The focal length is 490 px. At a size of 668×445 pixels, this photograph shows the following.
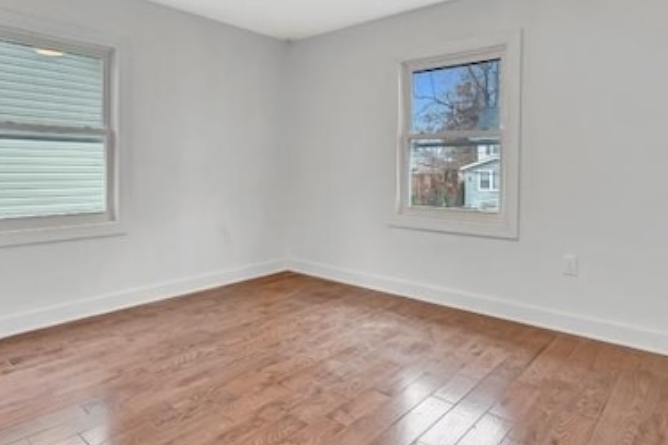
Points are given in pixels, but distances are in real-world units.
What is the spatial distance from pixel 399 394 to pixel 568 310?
1.55 m

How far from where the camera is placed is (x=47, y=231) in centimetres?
312

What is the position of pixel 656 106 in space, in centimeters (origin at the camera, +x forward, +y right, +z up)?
(298, 186, 69)

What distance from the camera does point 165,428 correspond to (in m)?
2.08

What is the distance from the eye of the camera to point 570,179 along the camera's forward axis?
3.32m

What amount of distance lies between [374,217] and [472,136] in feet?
3.56

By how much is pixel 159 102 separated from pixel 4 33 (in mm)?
1166

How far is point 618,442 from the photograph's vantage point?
7.06 feet

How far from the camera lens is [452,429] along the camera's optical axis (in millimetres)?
2179

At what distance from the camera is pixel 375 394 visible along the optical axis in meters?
2.46

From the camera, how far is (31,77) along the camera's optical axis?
9.82 ft

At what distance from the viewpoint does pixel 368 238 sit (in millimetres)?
4409

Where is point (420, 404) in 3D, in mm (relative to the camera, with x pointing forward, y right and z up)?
(2380, 377, -809)

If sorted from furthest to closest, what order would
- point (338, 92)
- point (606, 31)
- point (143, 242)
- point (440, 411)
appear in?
point (338, 92) > point (143, 242) > point (606, 31) > point (440, 411)

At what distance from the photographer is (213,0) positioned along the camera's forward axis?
3.57m

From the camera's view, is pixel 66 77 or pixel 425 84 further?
pixel 425 84

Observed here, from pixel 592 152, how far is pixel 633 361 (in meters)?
1.23

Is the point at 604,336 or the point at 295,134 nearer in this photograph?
the point at 604,336

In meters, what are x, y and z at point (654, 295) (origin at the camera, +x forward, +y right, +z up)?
(3.11, 1.85, -0.40)

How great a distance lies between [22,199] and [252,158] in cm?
204

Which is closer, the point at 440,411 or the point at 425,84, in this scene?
the point at 440,411

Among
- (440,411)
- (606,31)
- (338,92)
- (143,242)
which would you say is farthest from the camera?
(338,92)

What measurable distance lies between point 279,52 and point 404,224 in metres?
2.12
